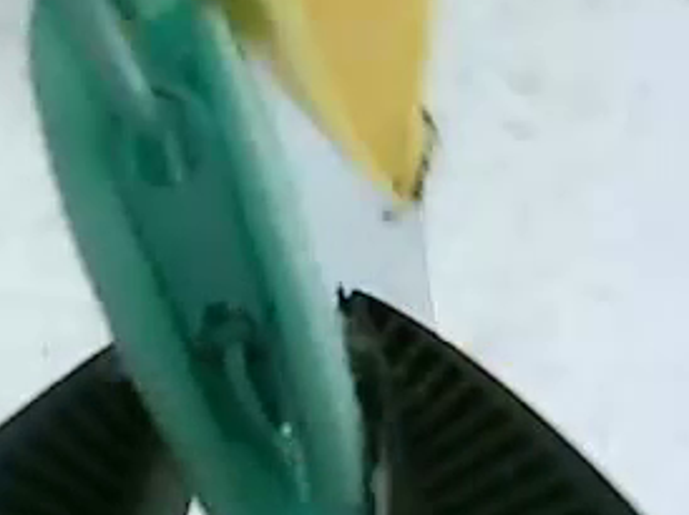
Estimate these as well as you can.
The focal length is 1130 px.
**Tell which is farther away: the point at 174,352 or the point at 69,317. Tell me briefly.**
The point at 69,317, by depth.

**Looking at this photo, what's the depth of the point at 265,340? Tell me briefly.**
Roughly 4.4 in.

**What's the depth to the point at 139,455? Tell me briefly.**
4.3 in, roughly.

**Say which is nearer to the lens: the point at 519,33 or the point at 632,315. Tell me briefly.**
The point at 519,33 is the nearer one.

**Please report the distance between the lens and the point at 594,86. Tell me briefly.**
Around 14.5 in.

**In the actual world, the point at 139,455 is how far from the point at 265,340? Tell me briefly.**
0.6 in

